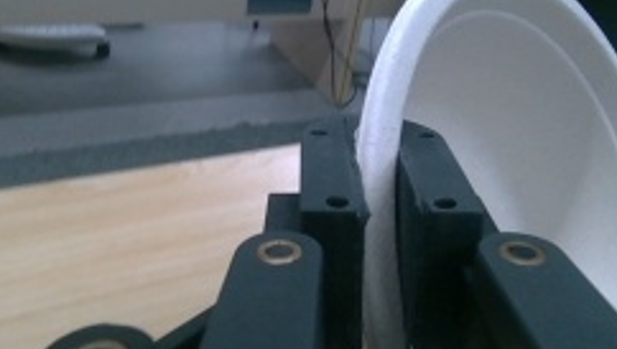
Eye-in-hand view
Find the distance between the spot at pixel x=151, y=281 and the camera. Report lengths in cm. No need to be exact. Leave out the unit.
40
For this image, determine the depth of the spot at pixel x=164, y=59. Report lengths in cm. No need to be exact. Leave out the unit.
201
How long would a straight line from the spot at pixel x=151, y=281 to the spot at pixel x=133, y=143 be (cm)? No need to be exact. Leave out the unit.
123
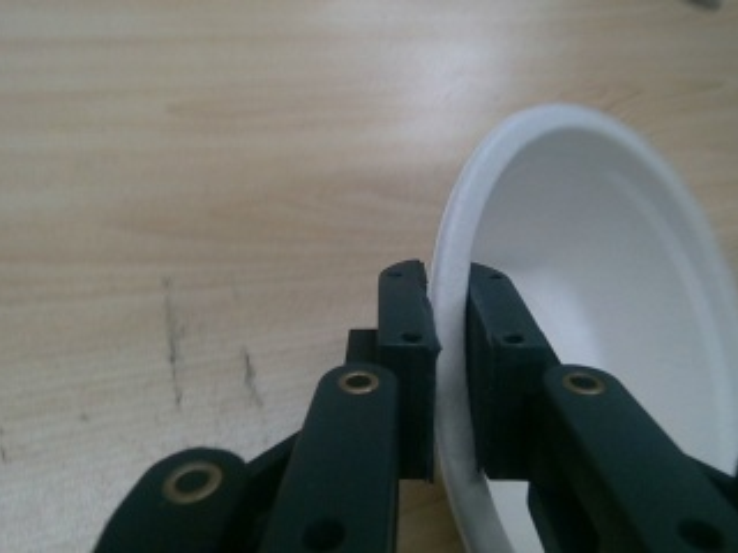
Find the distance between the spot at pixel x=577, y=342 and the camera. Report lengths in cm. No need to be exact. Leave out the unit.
18
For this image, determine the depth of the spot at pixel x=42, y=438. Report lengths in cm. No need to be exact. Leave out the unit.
14
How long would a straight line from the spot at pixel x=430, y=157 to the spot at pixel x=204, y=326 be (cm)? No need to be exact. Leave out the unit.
12
